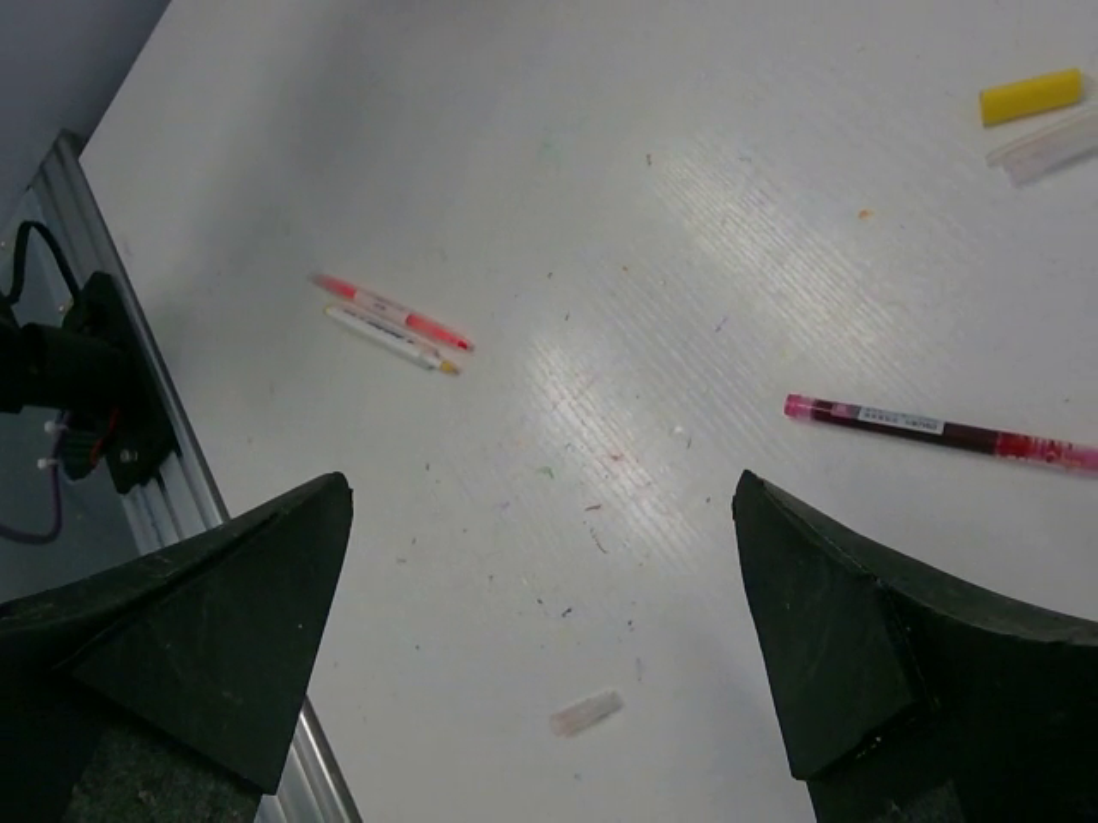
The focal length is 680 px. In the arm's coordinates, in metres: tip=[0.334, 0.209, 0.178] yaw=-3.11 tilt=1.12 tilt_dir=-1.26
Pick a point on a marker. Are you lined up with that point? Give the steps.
Marker: pixel (352, 318)
Spot straight below the gripper: (744, 510)
Offset right in the image ≈ -0.233 m
Offset up in the image ≈ 0.119 m
Image right, in the arm's axes = (cos(yaw), sin(yaw)) = (cos(-3.11), sin(-3.11)) = (-1.000, -0.032)
Image up, in the arm's axes = (-sin(yaw), cos(yaw)) = (0.032, -1.000)
Move = offset right × image right + offset up × image up = -0.233 × (-1.000, -0.032) + 0.119 × (0.032, -1.000) = (0.237, -0.112) m
New position = tip + move = (0.334, 0.209) + (0.237, -0.112) = (0.571, 0.097) m
Length of the move = √(0.237² + (-0.112)²) = 0.262 m
Lined up (within 0.02 m)? 0.262 ≥ 0.02, so no
